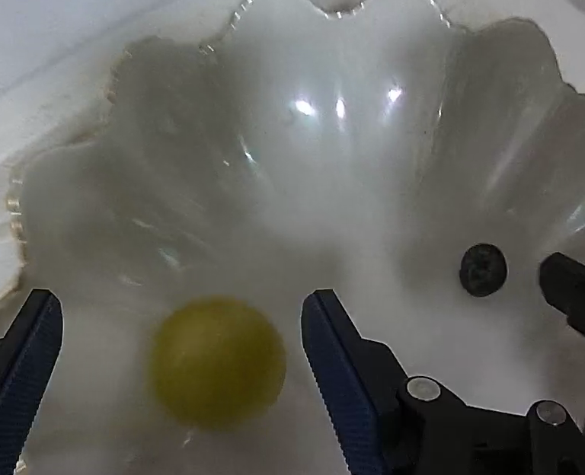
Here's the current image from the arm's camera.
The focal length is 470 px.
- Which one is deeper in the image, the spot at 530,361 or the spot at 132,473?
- Comparing how far the spot at 132,473 and the spot at 530,361 are from the camera, the farther is the spot at 530,361.
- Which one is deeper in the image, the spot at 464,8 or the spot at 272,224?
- Comparing how far the spot at 272,224 and the spot at 464,8 are from the camera, the farther is the spot at 464,8.
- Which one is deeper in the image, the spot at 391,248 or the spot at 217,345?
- Comparing how far the spot at 217,345 and the spot at 391,248 are from the camera, the farther is the spot at 391,248.
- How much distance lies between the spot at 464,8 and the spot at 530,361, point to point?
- Straight-line distance, the spot at 464,8 to the spot at 530,361: 22.9 cm.
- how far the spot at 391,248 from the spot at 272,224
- The segment joining the spot at 391,248 and the spot at 272,224 has a length of 5.4 cm.
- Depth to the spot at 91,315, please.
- The estimated depth of the spot at 91,315 from the camera is 15.4 cm.
